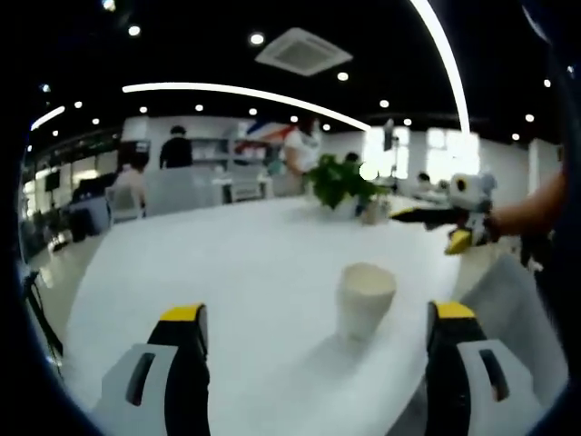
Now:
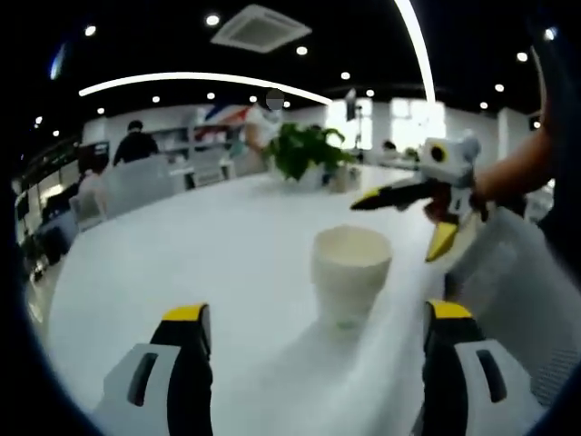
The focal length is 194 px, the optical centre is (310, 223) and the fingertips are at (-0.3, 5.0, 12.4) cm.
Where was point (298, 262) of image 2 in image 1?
[325, 285]
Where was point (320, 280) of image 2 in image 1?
[342, 302]
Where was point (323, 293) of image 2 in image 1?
[343, 312]
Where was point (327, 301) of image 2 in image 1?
[345, 318]
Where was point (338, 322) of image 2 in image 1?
[351, 335]
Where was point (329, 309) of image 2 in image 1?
[346, 324]
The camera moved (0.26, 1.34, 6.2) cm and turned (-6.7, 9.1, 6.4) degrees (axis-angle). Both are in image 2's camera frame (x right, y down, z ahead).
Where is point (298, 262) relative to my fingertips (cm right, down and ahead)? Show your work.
Match in image 1: (325, 285)
Lens distortion: small
With the camera's turn undone = (325, 285) rotated by (6.7, -9.1, -6.4) degrees = (300, 260)
Shift in x = 300 - 298 = 2 px, too small to triangulate
Depth by eye: about 34.2 cm
Right of the camera = (x - centre x) * depth / focal length = (298 - 310) * 34.2 / 194 = -2.1 cm
Down from the camera = (y - centre y) * depth / focal length = (262 - 223) * 34.2 / 194 = 6.9 cm
Offset = (right, down, depth) - fingertips = (-2.1, 6.9, 34.2) - (-0.3, 5.0, 12.4) = (-1.8, 1.9, 21.8) cm
Would the fingertips close on that exact spot? no
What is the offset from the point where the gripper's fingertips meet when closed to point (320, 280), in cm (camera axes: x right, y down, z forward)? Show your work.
Match in image 1: (342, 302)
Lens distortion: small
With the camera's turn undone = (342, 302) rotated by (6.7, -9.1, -6.4) degrees = (317, 274)
Shift in y = 274 - 280 = -6 px, too small to triangulate
Depth by eye: about 16.5 cm
Right of the camera: about 0.9 cm
Down from the camera: about 5.0 cm
Offset = (right, down, depth) - fingertips = (0.9, 5.0, 16.5) - (-0.3, 5.0, 12.4) = (1.2, 0.0, 4.1) cm
Would the fingertips close on that exact spot? no
